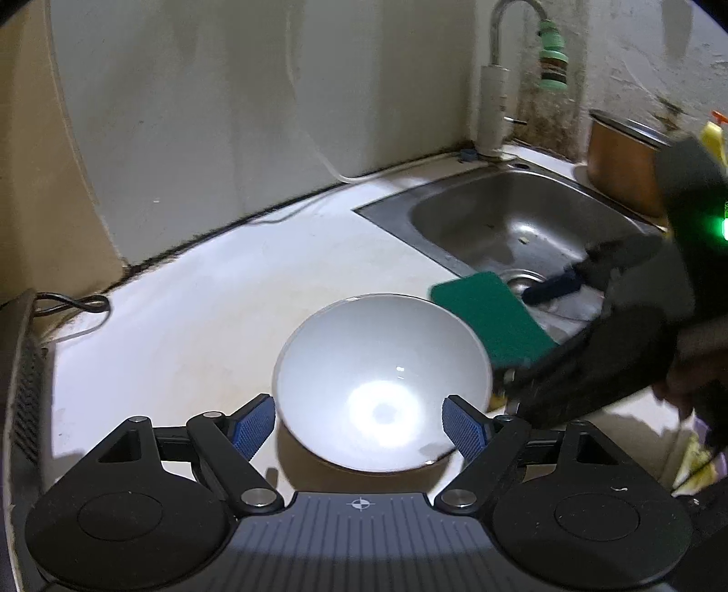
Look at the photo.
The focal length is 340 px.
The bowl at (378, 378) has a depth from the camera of 20.8 cm.
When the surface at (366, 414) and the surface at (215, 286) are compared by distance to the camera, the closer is the surface at (366, 414).
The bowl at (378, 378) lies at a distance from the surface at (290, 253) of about 21.2 cm.
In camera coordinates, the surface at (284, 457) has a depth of 20.7 cm.
